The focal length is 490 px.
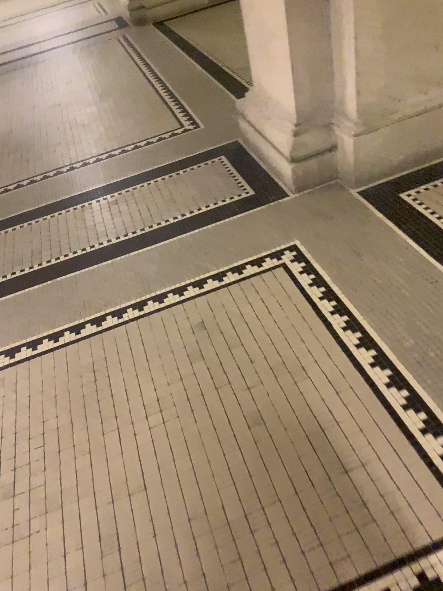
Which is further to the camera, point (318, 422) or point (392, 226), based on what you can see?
point (392, 226)

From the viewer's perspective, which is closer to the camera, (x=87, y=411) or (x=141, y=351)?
(x=87, y=411)

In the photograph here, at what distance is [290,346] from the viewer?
5.04ft

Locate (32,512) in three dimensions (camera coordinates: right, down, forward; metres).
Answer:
(-0.50, 0.59, 1.29)

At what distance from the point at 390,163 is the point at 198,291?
1027mm

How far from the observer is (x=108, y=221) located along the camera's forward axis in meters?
2.37

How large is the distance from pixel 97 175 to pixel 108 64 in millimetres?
2411

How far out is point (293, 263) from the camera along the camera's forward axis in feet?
6.00

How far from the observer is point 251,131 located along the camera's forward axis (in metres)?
2.43

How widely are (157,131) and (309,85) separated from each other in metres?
1.37

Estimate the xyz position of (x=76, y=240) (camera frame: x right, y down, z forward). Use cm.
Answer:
(-68, -23, 230)

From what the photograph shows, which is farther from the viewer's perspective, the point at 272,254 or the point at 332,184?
the point at 332,184

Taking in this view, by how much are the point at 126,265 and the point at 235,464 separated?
3.44ft

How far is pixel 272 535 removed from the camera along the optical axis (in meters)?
1.12

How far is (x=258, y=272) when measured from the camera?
6.02 ft

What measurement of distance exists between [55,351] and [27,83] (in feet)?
12.8

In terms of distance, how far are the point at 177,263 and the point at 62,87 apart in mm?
3150

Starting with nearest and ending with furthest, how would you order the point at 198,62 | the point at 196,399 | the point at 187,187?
1. the point at 196,399
2. the point at 187,187
3. the point at 198,62

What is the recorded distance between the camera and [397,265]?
1.71 m

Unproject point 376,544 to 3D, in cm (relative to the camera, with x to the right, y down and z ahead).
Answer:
(34, 55, 106)

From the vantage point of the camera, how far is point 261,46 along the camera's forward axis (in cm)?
213

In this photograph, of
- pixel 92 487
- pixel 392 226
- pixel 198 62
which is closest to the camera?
pixel 92 487

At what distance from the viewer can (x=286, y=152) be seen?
87.5 inches
